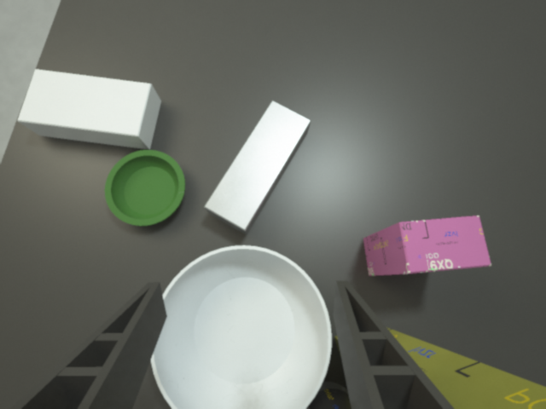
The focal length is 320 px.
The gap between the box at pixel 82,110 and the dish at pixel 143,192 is 0.6 cm.
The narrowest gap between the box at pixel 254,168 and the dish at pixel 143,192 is 2.0 cm.
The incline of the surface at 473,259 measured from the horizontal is 0°.
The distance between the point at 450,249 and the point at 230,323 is 15.1 cm.
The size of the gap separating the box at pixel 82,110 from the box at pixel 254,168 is 7.1 cm.
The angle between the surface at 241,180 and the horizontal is 0°.
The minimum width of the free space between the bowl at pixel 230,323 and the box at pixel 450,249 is 4.5 cm.
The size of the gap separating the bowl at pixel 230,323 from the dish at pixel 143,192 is 4.6 cm.
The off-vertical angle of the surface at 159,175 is 90°.
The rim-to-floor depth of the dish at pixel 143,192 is 1.0 cm.
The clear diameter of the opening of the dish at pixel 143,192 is 5.1 cm.
